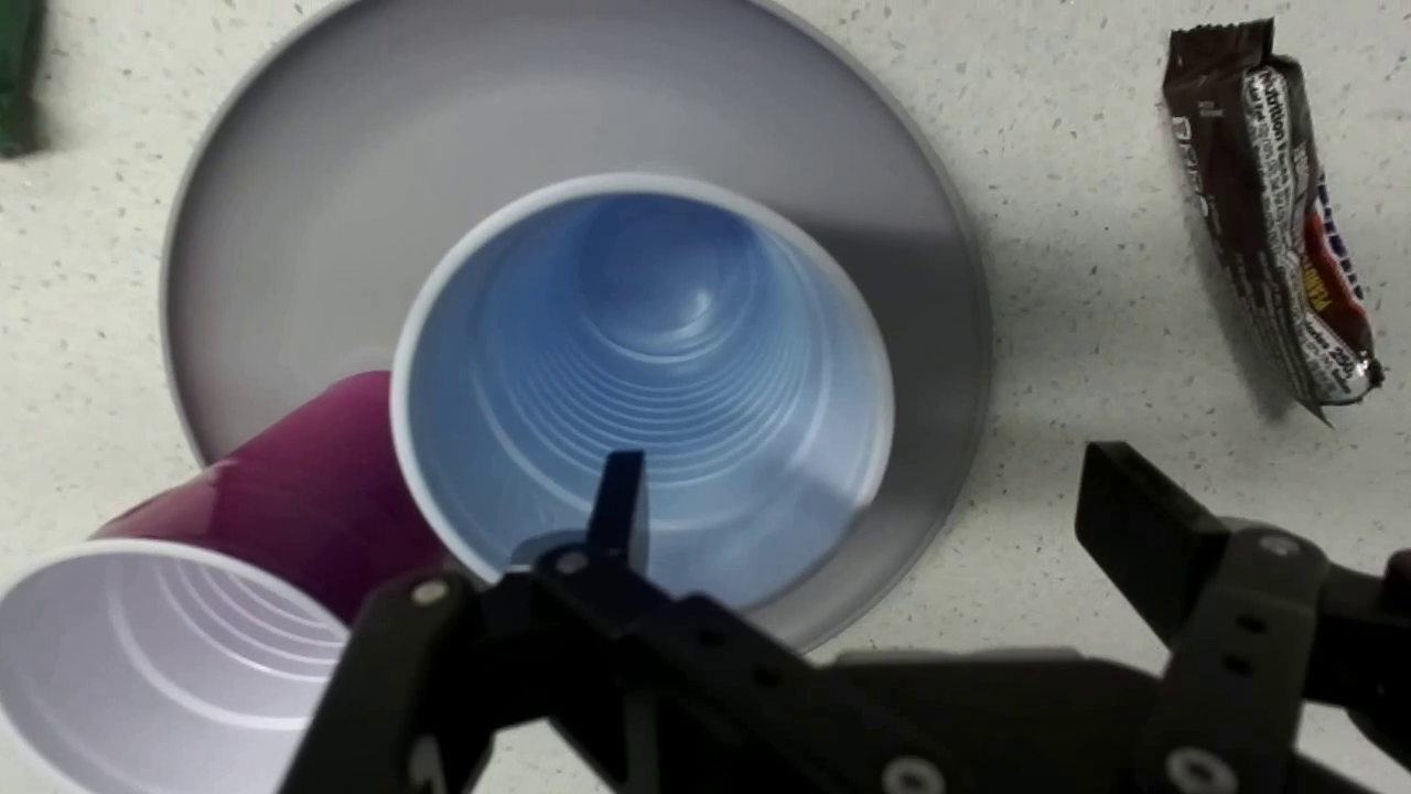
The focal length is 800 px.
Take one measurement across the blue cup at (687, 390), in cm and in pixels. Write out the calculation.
Real span ≈ 9.1 cm
Edges: (396, 358), (893, 413)
Span in pixels = √((893 - 396)² + (413 - 358)²) = 500 px
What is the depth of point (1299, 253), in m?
0.244
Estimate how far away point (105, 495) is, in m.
0.296
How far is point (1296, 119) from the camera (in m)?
0.220
